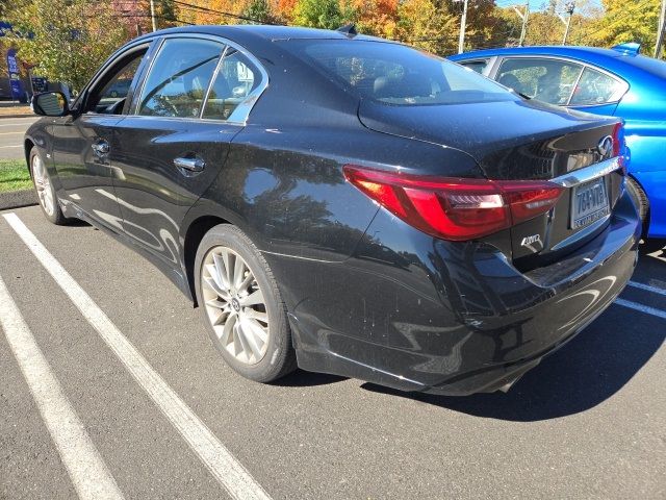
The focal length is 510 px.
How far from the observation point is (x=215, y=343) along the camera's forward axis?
277 centimetres

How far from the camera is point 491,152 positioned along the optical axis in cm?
180

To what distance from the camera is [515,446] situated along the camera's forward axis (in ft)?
7.01

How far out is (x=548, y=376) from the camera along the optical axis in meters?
2.60

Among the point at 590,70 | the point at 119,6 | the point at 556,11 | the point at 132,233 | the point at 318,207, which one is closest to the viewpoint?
the point at 318,207

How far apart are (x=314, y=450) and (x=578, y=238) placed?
1428 mm

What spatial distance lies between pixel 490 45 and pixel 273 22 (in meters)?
22.0

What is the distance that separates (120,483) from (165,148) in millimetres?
1663

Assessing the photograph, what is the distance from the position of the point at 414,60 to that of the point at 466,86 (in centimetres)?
37

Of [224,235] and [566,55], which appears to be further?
[566,55]

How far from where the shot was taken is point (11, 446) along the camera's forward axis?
2139 mm

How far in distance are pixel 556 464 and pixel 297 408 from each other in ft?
3.70

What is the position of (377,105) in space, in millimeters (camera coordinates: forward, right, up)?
(2090, 182, 592)

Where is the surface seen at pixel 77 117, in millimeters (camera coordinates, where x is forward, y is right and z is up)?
(3865, -1942, 1009)

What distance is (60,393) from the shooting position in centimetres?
249

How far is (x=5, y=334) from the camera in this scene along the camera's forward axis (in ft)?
9.92

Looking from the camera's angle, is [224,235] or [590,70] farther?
[590,70]

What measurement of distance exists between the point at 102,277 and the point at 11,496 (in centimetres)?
213

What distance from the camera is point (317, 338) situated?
83.6 inches

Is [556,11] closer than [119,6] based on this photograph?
No

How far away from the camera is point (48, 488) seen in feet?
6.34

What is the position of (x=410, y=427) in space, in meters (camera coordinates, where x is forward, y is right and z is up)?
(2.26, 0.34, -0.79)

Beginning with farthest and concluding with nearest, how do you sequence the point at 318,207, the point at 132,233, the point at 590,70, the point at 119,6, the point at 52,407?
the point at 119,6 > the point at 590,70 > the point at 132,233 > the point at 52,407 > the point at 318,207
